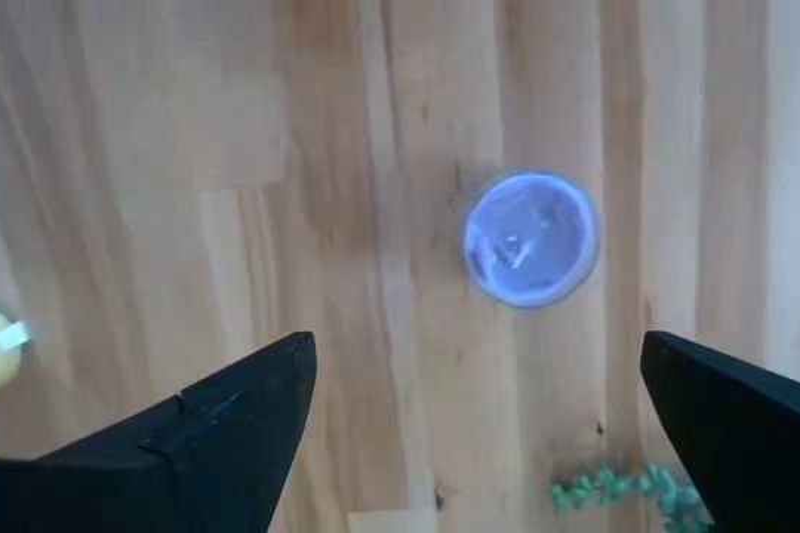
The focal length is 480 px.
### Must the jaws be moved left so they line up with the small purple cup? Return JSON.
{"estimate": false}

### Need depth of the small purple cup from the camera. Report lengths in cm. Return JSON.
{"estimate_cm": 18.5}

